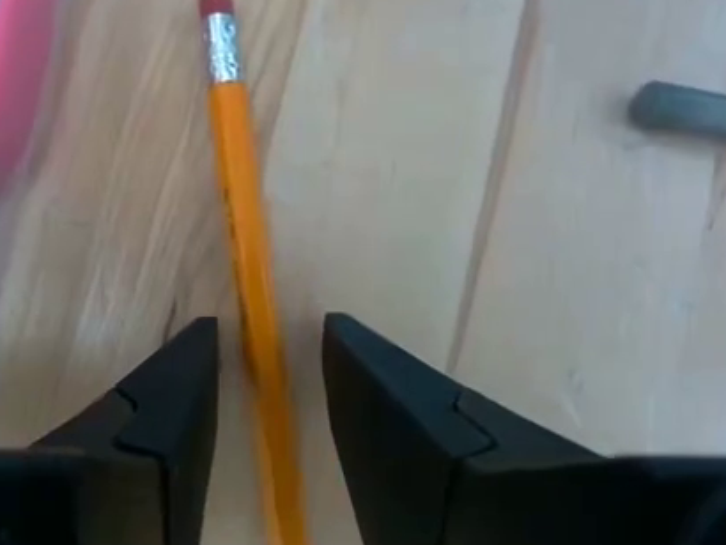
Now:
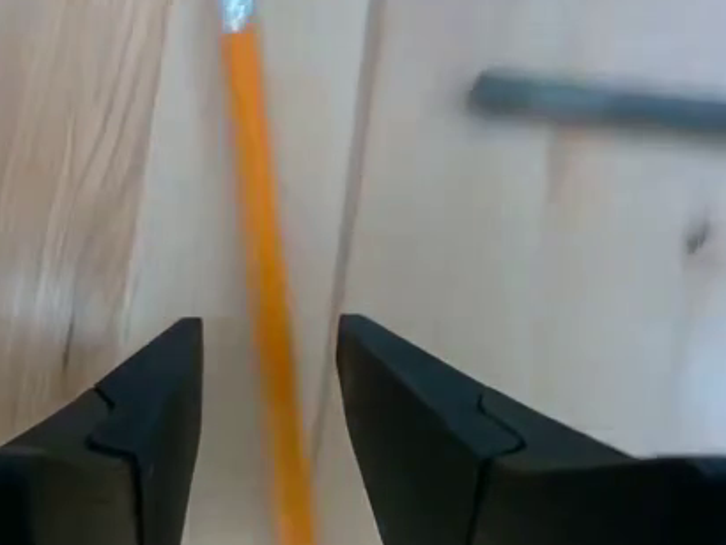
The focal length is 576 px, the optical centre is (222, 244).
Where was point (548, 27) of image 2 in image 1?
[724, 42]
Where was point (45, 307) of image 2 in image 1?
[149, 276]
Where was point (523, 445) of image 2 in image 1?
on the gripper
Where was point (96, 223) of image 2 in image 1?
[213, 195]
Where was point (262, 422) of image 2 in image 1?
hidden
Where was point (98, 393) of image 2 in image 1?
on the gripper
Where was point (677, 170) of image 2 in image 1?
out of view
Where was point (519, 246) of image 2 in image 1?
[668, 275]
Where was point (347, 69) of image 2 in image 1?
[498, 64]
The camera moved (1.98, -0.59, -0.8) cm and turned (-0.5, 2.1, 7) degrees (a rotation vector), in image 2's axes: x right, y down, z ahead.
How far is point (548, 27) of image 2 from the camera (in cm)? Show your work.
Same point in image 1: (724, 42)
Lens distortion: too large to triangulate
Depth: about 12.8 cm
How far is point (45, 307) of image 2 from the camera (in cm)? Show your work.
Same point in image 1: (149, 276)
Lens distortion: small
Corrected for the turn = (149, 276) rotated by (0.5, -2.1, -7) degrees = (132, 281)
Parallax in x = 132 - 45 = 87 px
Pixels from centre = 132 - 222 = -90 px
Depth = (focal length * move right - pixels from centre * move ahead) / parallax = (576 * 1.98 - (-90) * (-0.8)) / 87 = (1140.48 - 72) / 87 = 1068.48 / 87 = 12.3 cm
